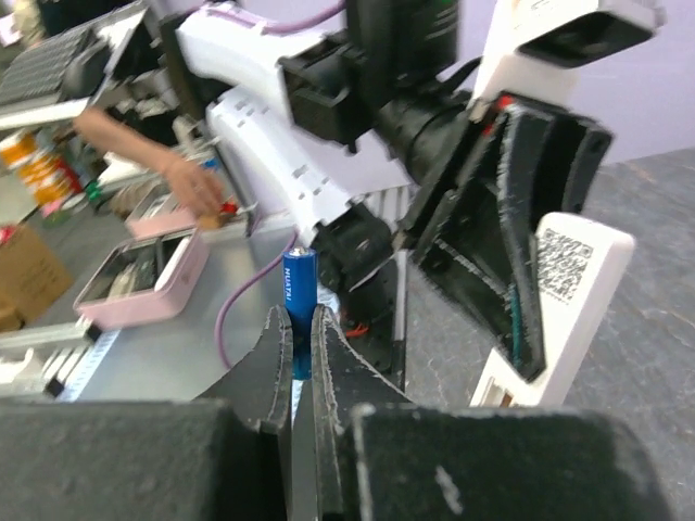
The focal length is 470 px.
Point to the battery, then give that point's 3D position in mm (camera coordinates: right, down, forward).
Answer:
(299,299), at (-14, 11, 138)

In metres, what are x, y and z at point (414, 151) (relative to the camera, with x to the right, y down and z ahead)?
(0.039, -0.064, 0.280)

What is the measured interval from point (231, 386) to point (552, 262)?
0.590ft

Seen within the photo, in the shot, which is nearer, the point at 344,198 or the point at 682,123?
the point at 344,198

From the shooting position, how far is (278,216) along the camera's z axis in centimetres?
87.6

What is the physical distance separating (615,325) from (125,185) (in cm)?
126.3

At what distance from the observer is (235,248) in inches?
33.30

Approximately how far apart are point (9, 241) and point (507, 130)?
302.1cm

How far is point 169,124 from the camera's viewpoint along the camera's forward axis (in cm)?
126.9

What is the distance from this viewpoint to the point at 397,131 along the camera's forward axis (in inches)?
11.55

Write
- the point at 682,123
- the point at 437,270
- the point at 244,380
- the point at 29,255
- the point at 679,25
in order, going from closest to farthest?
1. the point at 244,380
2. the point at 437,270
3. the point at 679,25
4. the point at 682,123
5. the point at 29,255

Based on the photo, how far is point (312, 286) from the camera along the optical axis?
13.9cm

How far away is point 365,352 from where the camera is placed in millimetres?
549

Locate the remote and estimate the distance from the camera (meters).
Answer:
(561, 309), 0.216 meters

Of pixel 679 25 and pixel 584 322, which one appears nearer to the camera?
pixel 584 322

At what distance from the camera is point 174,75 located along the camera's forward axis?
1.660 ft

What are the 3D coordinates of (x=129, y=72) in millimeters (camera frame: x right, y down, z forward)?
(-331, -287, 685)

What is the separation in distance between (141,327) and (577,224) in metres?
0.691

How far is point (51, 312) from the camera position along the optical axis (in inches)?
103.54
